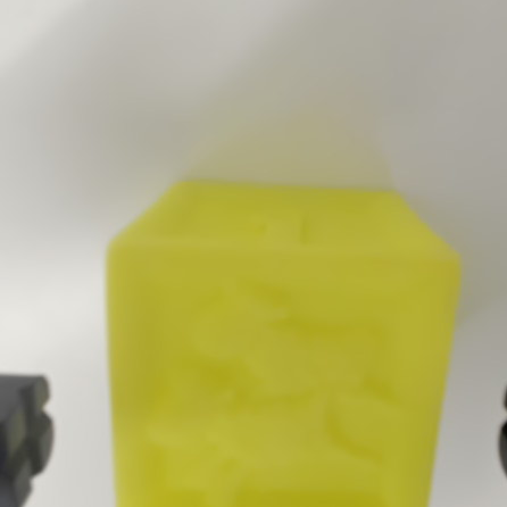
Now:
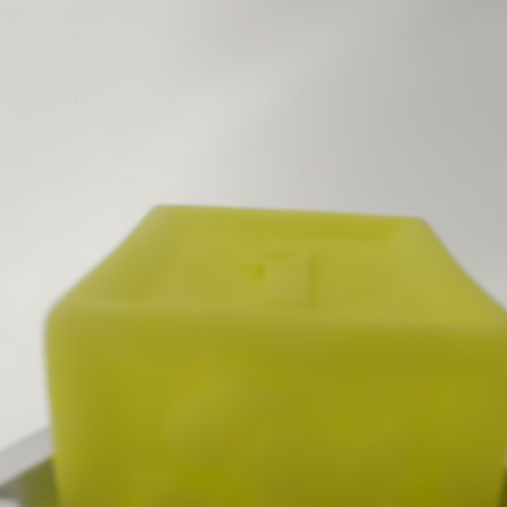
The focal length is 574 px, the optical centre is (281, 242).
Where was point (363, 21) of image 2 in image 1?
out of view
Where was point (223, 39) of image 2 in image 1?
out of view
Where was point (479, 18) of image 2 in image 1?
out of view
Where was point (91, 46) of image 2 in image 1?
out of view
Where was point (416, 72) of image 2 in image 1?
out of view
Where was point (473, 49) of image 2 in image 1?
out of view
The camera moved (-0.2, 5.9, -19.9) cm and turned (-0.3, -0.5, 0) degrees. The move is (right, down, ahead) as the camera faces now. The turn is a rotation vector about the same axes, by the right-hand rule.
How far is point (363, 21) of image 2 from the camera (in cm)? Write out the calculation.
Match in image 1: out of view, so can't triangulate
Estimated depth ≈ 31.9 cm
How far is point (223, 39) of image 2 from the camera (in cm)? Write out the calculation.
Match in image 1: out of view, so can't triangulate
Estimated depth ≈ 32.3 cm
